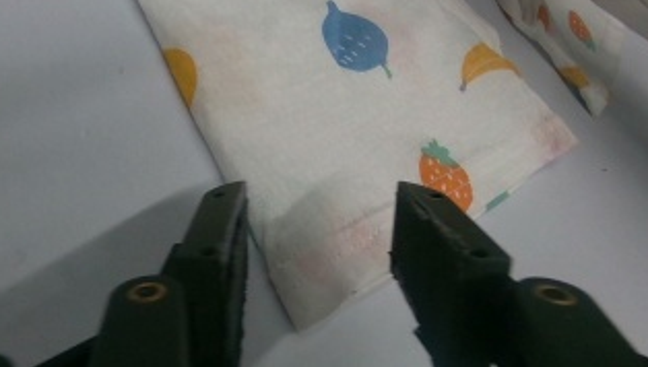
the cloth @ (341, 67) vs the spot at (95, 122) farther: the cloth @ (341, 67)
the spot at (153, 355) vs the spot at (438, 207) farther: the spot at (438, 207)
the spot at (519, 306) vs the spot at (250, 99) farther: the spot at (250, 99)
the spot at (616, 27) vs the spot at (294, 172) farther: the spot at (616, 27)
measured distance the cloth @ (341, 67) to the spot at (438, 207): 7.8 centimetres
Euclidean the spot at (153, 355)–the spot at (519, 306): 5.0 centimetres
